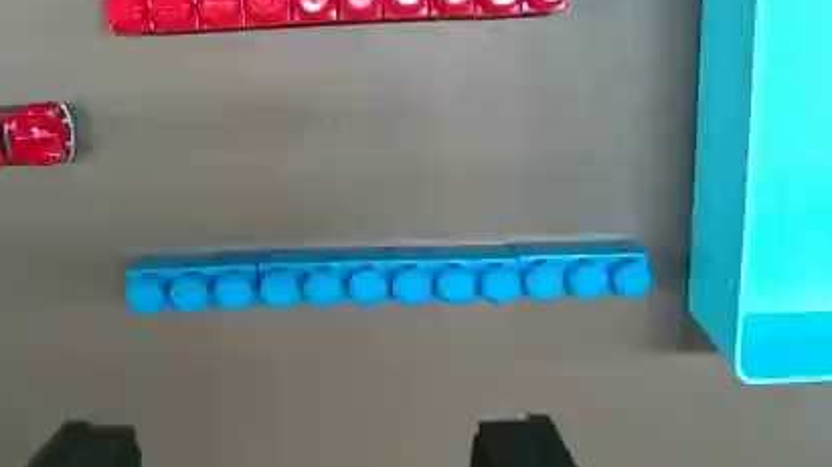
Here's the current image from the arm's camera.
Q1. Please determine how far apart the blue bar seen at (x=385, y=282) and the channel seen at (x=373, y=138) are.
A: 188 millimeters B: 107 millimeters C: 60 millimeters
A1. B: 107 millimeters

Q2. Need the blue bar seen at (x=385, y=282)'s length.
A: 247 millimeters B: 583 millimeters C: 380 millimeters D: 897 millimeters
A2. C: 380 millimeters

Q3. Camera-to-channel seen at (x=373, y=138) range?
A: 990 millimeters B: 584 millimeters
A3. B: 584 millimeters

